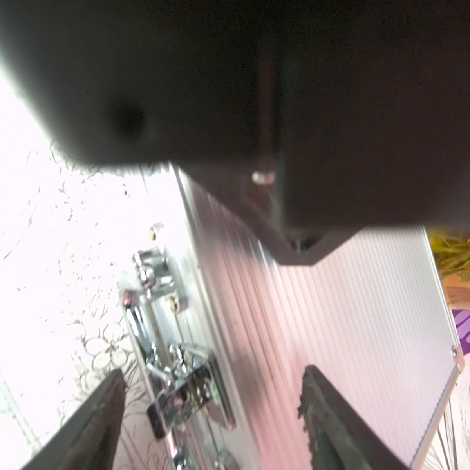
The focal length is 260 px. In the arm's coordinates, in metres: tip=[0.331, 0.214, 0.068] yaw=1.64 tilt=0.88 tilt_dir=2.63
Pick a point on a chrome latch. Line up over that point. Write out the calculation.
Chrome latch: at (187, 391)
Going straight down, the gripper lands at: (204, 375)
Gap right in the image ≈ -0.003 m
Gap up in the image ≈ -0.007 m
Image right, in the arm's axes = (cos(yaw), sin(yaw)) = (cos(1.64), sin(1.64)) = (-0.069, 0.998)
Image up, in the arm's axes = (-sin(yaw), cos(yaw)) = (-0.998, -0.069)
Move = gap right × image right + gap up × image up = -0.003 × (-0.069, 0.998) + (-0.007) × (-0.998, -0.069) = (0.007, -0.003) m
New position = tip + move = (0.331, 0.214) + (0.007, -0.003) = (0.338, 0.211) m
Length of the move = √(0.007² + (-0.003)²) = 0.008 m
Lined up before the move (within 0.02 m)? 0.008 < 0.02, so yes
